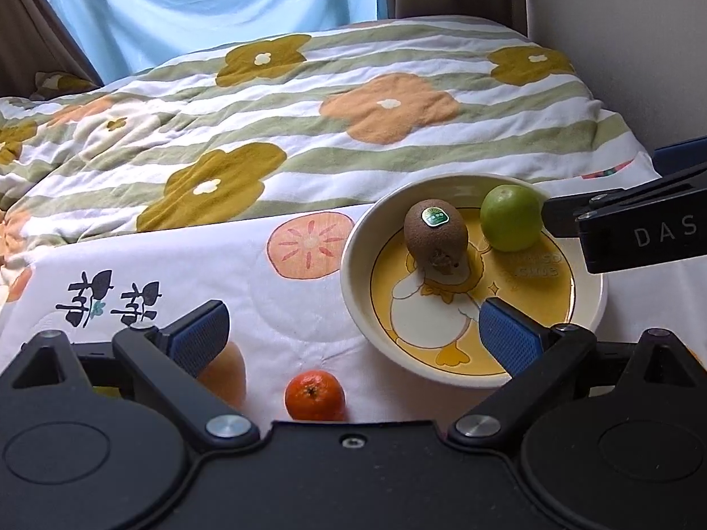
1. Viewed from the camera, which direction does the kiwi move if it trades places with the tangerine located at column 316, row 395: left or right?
left
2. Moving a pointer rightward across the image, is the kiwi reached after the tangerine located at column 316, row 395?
yes
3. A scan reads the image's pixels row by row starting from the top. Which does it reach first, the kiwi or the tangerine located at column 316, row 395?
the kiwi
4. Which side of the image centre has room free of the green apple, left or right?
left
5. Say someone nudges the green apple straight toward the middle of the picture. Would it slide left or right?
left
